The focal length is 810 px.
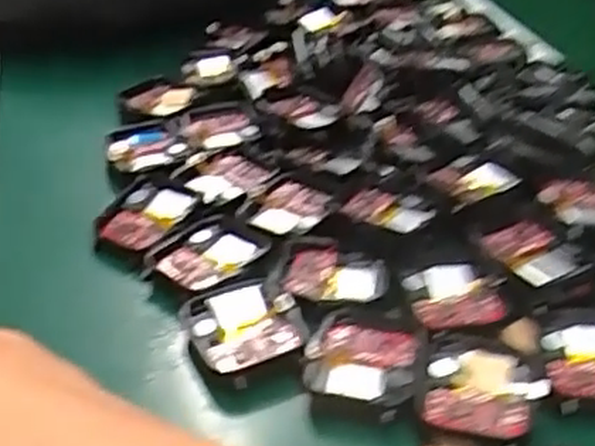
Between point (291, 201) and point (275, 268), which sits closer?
point (275, 268)

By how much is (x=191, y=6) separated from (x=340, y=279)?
0.250 meters

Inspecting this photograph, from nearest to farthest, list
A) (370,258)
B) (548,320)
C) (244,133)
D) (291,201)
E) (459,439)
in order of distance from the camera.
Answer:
1. (459,439)
2. (548,320)
3. (370,258)
4. (291,201)
5. (244,133)

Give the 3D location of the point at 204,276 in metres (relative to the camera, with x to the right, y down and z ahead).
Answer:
(-0.037, 0.021, 0.320)

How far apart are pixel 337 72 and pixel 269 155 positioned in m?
0.070

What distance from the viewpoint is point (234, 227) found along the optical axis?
34.5cm

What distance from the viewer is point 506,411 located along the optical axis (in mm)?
258

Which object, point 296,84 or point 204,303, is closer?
point 204,303

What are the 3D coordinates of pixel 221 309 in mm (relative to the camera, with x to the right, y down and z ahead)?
(-28, 32, 299)

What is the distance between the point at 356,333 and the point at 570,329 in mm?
76

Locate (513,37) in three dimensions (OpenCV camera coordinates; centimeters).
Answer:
(13.6, -11.7, 51.1)

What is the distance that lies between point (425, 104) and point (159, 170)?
132 mm

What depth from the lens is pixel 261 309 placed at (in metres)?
0.300

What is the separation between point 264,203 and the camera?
359 millimetres

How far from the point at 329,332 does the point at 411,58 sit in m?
0.198

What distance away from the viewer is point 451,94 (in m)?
0.410

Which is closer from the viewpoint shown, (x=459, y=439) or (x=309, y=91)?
(x=459, y=439)

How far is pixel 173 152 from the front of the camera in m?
0.393

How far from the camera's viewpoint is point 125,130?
0.408m

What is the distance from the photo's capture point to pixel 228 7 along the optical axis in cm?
51.6

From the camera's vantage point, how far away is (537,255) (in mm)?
312

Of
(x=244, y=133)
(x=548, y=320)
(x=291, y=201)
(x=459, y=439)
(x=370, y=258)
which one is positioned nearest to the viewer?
(x=459, y=439)

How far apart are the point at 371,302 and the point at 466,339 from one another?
38mm
